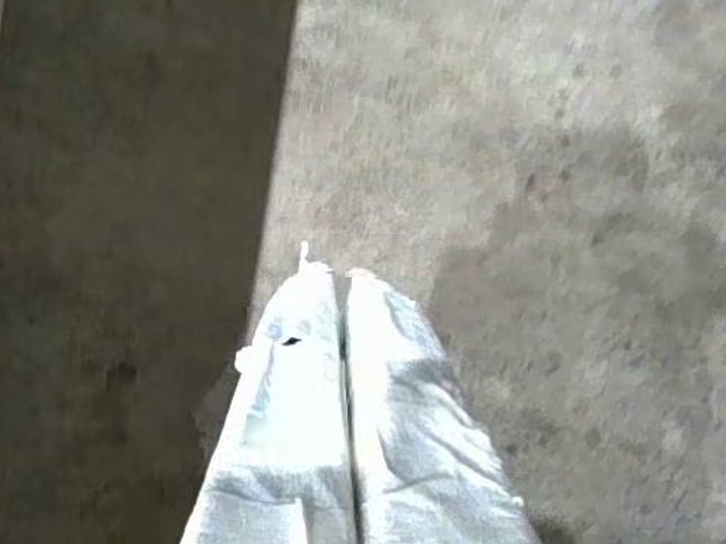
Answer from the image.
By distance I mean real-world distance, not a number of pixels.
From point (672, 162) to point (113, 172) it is 0.33 m.
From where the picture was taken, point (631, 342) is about 0.60 m away.
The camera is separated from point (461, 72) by 0.59 m.
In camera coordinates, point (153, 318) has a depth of 0.56 m.
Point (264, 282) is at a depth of 0.57 m.
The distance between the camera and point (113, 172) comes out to 0.56 m.
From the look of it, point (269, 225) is 0.57 m from the camera.
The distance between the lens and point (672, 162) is 0.60 m.
